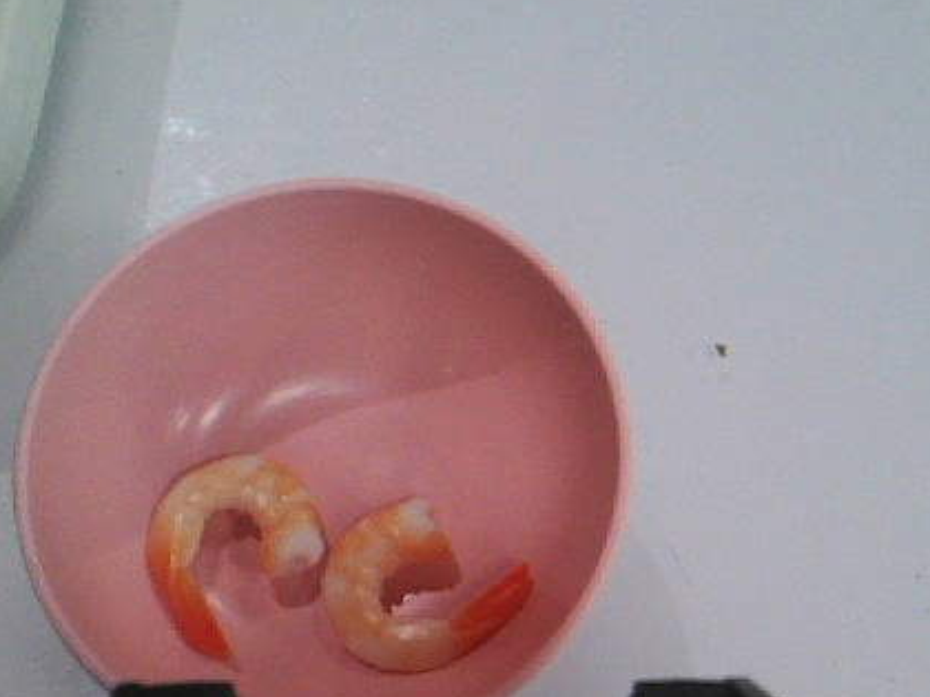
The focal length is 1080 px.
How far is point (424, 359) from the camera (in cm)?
28.4
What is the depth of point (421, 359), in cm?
28.4
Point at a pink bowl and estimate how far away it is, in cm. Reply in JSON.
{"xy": [364, 335], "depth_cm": 28.4}
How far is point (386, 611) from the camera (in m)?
0.266
